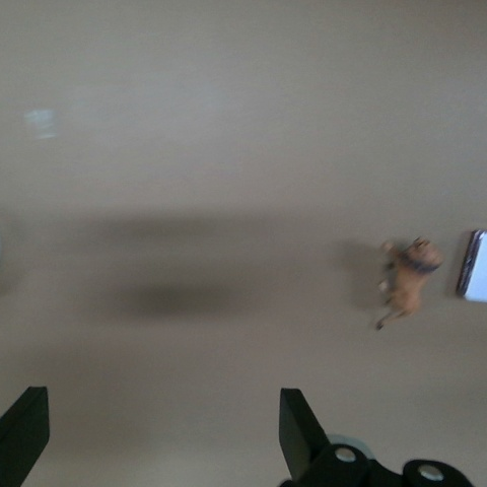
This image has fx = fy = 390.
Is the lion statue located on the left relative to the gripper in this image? no
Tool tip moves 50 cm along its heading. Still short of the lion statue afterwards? no
